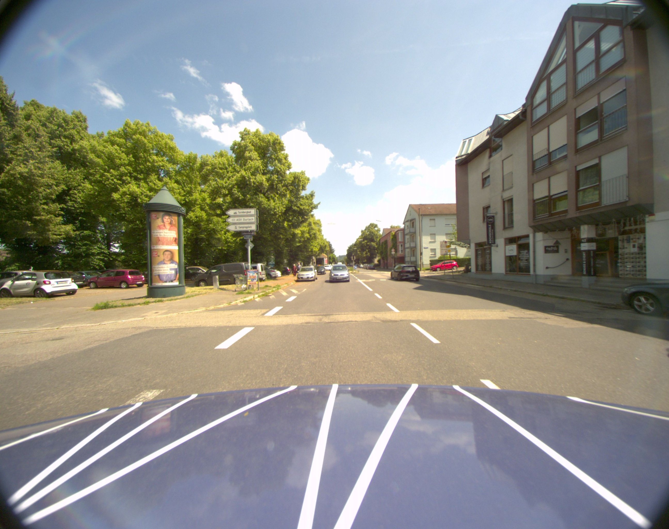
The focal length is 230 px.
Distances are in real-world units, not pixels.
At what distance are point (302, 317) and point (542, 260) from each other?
14.9 metres

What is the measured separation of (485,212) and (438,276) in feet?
36.2

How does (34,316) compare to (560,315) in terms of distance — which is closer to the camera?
(560,315)

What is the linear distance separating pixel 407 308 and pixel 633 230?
9.93 metres

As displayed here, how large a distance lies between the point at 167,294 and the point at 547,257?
67.3 feet

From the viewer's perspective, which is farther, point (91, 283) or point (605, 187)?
point (91, 283)

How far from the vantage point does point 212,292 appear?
44.9 feet

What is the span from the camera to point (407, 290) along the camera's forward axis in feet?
50.7

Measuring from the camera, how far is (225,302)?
10.9 m

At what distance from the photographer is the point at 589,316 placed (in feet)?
25.0

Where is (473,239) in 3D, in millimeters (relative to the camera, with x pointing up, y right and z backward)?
(2434, 12085, -20566)

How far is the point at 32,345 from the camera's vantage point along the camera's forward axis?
18.9 ft

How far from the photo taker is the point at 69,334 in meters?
6.73

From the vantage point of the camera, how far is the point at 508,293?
12957 millimetres

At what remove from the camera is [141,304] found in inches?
405

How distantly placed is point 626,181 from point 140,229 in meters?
35.0

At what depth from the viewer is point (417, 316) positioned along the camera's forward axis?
7.67 meters

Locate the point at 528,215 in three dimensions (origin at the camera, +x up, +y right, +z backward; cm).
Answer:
(327, 1217, -1482)

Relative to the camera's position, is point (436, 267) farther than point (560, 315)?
Yes

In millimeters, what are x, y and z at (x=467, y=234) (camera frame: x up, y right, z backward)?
(2912, 11870, -21168)

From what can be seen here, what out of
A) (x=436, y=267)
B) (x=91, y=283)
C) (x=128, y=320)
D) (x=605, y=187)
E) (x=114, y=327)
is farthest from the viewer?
(x=436, y=267)

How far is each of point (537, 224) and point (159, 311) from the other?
64.0ft

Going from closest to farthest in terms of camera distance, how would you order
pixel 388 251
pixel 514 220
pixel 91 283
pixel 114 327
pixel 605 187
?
pixel 114 327 < pixel 605 187 < pixel 514 220 < pixel 91 283 < pixel 388 251
